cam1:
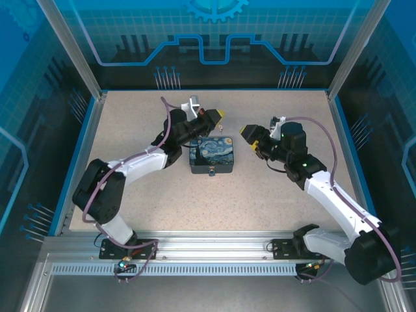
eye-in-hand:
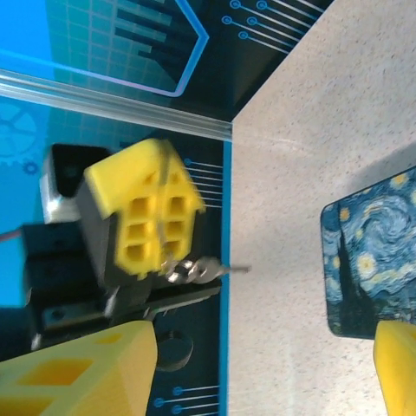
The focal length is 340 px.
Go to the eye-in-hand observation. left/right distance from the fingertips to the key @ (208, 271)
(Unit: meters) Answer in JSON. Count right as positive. {"right_m": -0.033}
